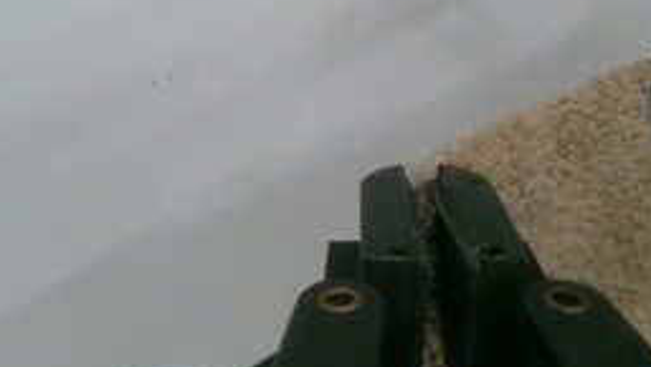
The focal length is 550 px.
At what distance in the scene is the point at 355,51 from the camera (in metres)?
0.23

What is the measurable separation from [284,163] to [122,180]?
52mm

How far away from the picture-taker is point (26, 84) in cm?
19.3

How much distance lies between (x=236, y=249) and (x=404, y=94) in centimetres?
9.2

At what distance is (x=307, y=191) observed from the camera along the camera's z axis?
0.19 metres

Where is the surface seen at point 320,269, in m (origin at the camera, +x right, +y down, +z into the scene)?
(-0.001, 0.027, 0.171)

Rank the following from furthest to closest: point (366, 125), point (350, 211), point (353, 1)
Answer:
point (353, 1), point (366, 125), point (350, 211)

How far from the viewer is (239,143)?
0.630ft

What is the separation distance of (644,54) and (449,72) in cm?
10.6

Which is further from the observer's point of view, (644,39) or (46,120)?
(644,39)

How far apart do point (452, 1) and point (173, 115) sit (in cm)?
14.0

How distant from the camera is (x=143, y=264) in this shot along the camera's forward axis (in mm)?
164

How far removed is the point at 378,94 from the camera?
0.701 ft

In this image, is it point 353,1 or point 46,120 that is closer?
point 46,120

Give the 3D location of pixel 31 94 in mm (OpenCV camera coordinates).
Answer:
(-98, -30, 191)

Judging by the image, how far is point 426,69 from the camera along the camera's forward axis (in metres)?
0.23

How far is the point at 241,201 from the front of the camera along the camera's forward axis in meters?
0.18

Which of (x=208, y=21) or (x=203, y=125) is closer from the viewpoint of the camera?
(x=203, y=125)

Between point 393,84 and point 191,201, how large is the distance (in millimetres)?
92

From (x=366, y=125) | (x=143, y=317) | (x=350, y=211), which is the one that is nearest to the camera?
(x=143, y=317)

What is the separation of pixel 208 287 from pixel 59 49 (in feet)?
0.35

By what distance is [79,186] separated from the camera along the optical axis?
175 mm

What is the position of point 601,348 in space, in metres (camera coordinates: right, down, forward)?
(0.026, 0.015, 0.050)
